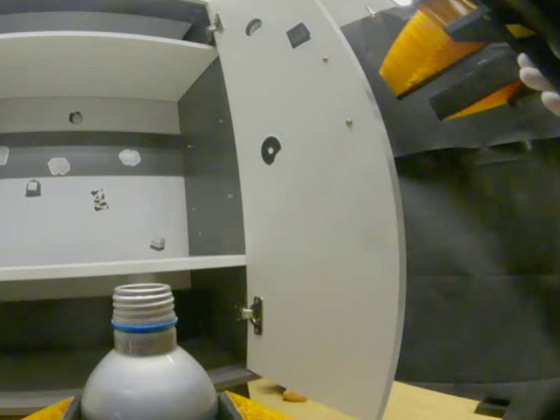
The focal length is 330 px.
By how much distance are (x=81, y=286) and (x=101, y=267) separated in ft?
0.87

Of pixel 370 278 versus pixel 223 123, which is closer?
pixel 370 278

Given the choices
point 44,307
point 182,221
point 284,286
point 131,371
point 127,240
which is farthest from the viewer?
point 182,221

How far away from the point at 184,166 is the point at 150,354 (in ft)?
2.16

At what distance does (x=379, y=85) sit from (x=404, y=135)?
226 millimetres

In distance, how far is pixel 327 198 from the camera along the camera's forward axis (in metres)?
0.36

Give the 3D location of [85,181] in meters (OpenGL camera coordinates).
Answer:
(-0.397, 0.079, -0.579)

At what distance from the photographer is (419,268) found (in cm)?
110.5

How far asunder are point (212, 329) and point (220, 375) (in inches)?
5.79

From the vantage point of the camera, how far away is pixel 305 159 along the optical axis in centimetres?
38.6

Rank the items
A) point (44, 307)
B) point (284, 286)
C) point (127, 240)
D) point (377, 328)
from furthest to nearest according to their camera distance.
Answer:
point (127, 240) → point (44, 307) → point (284, 286) → point (377, 328)

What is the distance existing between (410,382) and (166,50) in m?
1.39

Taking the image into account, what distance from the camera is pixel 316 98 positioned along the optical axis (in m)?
0.36

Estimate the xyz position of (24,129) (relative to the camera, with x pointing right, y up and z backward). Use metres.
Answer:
(-0.514, 0.226, -0.507)

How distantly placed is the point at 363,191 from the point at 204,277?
0.41 metres

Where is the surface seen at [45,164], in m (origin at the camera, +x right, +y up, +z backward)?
(-0.467, 0.127, -0.528)

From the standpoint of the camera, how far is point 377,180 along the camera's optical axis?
1.010ft

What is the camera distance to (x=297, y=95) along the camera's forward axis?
1.278 feet

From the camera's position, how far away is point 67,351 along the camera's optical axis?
460 mm

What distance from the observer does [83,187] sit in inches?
22.63

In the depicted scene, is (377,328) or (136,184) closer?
(377,328)

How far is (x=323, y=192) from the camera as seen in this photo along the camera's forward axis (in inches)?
14.36
